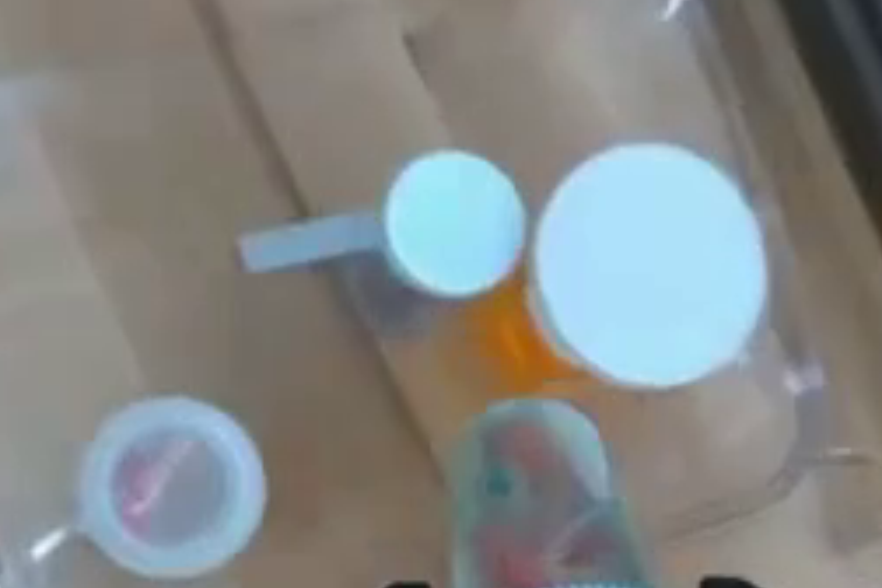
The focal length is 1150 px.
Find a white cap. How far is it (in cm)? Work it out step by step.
Pixel: (645, 239)
Opposite edges: (649, 145), (649, 386)
Size in the image = 386 − 145 = 241 px
Physical size ≈ 4.4 cm
Distance from the camera = focal length × physical size / size in the image = 1150 × 4.4 / 241 = 21.0 cm
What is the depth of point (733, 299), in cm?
21.0
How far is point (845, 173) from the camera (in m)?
0.293
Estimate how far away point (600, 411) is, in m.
0.278
